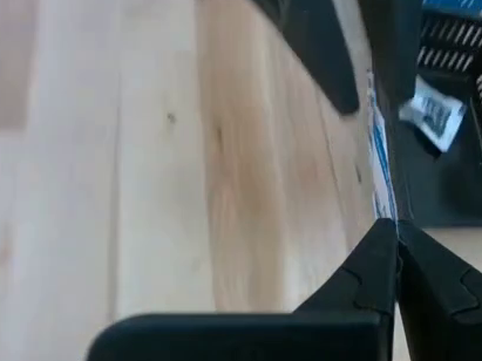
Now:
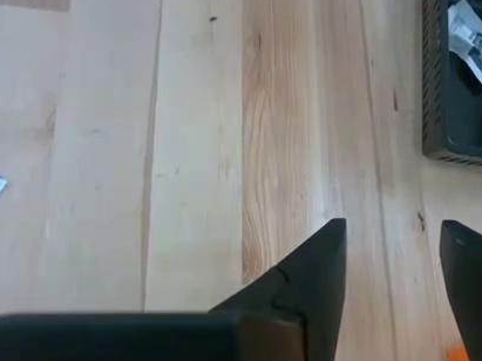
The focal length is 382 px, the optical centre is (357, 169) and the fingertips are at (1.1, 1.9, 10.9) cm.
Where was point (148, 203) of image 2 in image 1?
[114, 310]
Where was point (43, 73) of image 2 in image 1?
out of view
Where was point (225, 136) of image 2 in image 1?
[193, 233]
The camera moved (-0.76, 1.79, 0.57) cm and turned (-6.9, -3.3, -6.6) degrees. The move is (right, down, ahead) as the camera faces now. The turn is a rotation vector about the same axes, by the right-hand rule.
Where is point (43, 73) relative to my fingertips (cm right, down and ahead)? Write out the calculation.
In image 1: out of view, so can't triangulate
Estimated depth: about 18.7 cm
Right of the camera: about -15.6 cm
Down from the camera: about -4.8 cm
From the fingertips = (right, down, depth) - fingertips = (-15.6, -4.8, 18.7) - (1.1, 1.9, 10.9) = (-16.7, -6.7, 7.8) cm
If I closed now, would that point be between the fingertips? no
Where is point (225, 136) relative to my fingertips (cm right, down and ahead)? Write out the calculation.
In image 1: (193, 233)
Lens distortion: small
Without the rotation = (193, 233) rotated by (6.9, 3.3, 6.6) degrees = (216, 168)
Disparity in y = 168 - 136 = 32 px
Pixels from centre = 168 - 169 = -1 px
Depth = (focal length * move down - pixels from centre * move ahead) / disparity = (382 * 1.79 - (-1) * 0.57) / 32 = (683.78 - (-0.57)) / 32 = 684.35 / 32 = 21.4 cm
Right of the camera = (x - centre x) * depth / focal length = (225 - 357) * 21.4 / 382 = -7.4 cm
Down from the camera = (y - centre y) * depth / focal length = (136 - 169) * 21.4 / 382 = -1.8 cm
From the fingertips = (right, down, depth) - fingertips = (-7.4, -1.8, 21.4) - (1.1, 1.9, 10.9) = (-8.5, -3.7, 10.5) cm
If I closed now, would that point be between the fingertips? no
